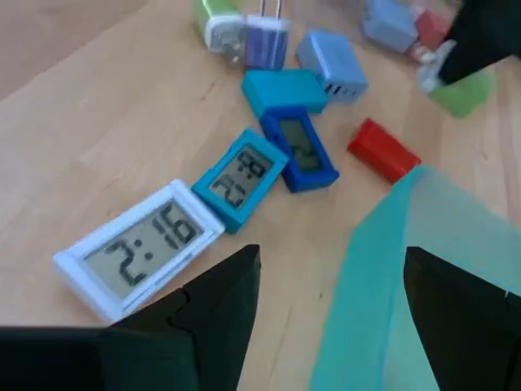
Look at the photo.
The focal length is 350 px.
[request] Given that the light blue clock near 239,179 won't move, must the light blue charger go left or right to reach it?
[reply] left
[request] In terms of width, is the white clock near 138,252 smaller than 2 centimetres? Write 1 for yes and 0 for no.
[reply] 0
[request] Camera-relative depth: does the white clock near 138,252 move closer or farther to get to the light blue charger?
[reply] farther
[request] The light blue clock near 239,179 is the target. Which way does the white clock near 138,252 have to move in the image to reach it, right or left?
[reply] right
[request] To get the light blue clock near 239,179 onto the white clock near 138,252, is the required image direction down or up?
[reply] down
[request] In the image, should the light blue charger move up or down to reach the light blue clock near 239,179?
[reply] down
